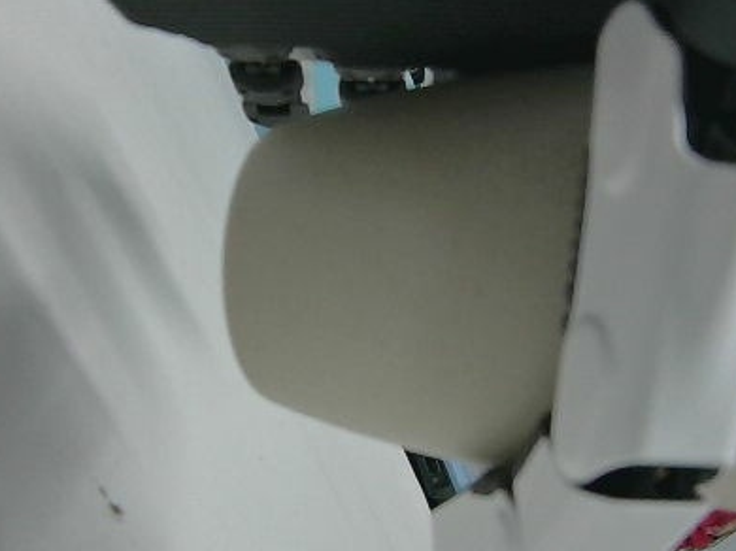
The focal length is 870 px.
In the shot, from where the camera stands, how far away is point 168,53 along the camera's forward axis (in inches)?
15.54

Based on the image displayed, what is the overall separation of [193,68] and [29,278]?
0.748 ft

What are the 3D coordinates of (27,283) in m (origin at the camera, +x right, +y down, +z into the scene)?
(-0.085, 0.002, 0.219)

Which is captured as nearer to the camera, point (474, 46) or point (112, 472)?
point (474, 46)

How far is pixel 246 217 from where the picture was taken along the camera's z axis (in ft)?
0.407

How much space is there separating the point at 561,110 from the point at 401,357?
0.119ft

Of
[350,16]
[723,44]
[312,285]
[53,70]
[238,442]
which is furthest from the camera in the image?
[238,442]

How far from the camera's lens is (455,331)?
10.6 centimetres

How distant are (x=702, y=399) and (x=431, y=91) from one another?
56mm

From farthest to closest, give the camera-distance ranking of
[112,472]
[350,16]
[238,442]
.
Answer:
[238,442]
[112,472]
[350,16]

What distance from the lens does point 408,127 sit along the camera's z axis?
114mm

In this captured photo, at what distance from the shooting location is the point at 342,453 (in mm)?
430

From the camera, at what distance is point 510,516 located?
102 mm

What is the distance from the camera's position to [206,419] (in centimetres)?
29.2

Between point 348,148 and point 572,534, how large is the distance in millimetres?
57

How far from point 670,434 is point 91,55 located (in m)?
0.279

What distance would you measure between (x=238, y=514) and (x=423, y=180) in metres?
0.209

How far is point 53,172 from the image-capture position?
0.829 ft

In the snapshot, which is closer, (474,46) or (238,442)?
(474,46)

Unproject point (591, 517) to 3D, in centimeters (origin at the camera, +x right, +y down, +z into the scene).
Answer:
(2.3, 2.5, 8.9)

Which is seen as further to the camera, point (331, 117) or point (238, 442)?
point (238, 442)

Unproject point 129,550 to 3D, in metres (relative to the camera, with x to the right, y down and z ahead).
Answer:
(-0.060, 0.069, 0.219)

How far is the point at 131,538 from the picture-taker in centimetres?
22.2
